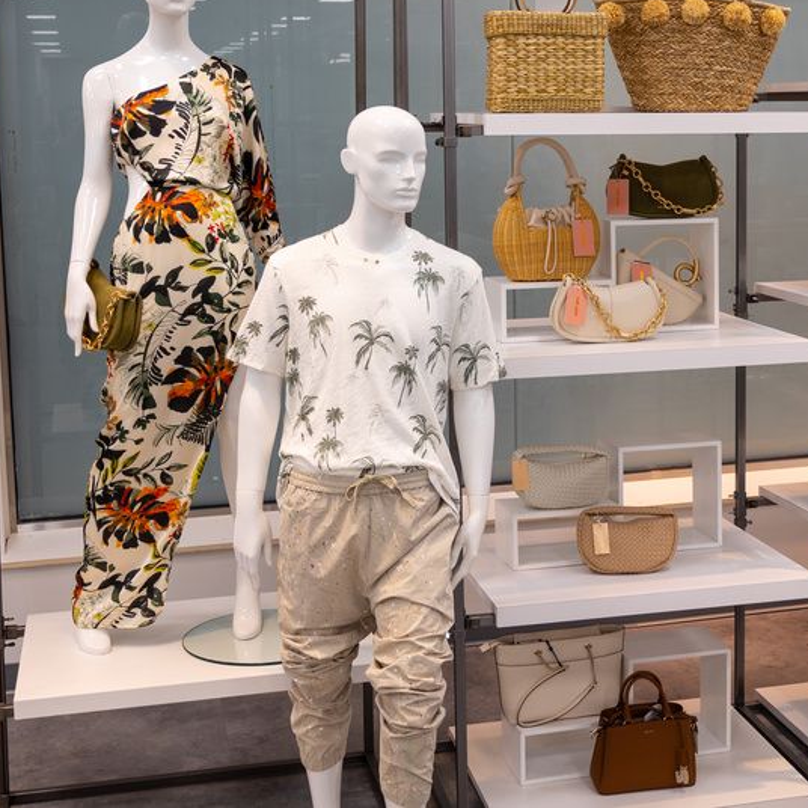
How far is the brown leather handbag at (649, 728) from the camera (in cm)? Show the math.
Edges: (642, 669), (642, 791)
Actual size ~ 28.9 cm
Size in pixels = 791 - 669 = 122 px
Focal length ~ 1520 px
Distance from the camera = focal length * actual size / size in pixels = 1520 * 28.9 / 122 = 360.1 cm
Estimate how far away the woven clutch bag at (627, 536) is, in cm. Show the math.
Edges: (576, 539), (678, 539)
Actual size ~ 23.9 cm
Size in pixels = 678 - 576 = 102 px
Distance from the camera = focal length * actual size / size in pixels = 1520 * 23.9 / 102 = 356.2 cm
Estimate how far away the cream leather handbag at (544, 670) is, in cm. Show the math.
Edges: (481, 649), (624, 632)
Actual size ~ 34.8 cm
Size in pixels = sqrt((624 - 481)**2 + (649 - 632)**2) = 144 px
Distance from the camera = focal length * actual size / size in pixels = 1520 * 34.8 / 144 = 367.3 cm
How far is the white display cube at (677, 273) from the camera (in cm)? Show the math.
Edges: (608, 271), (719, 271)
Actual size ~ 27.3 cm
Size in pixels = 719 - 608 = 111 px
Distance from the camera = focal length * actual size / size in pixels = 1520 * 27.3 / 111 = 373.8 cm
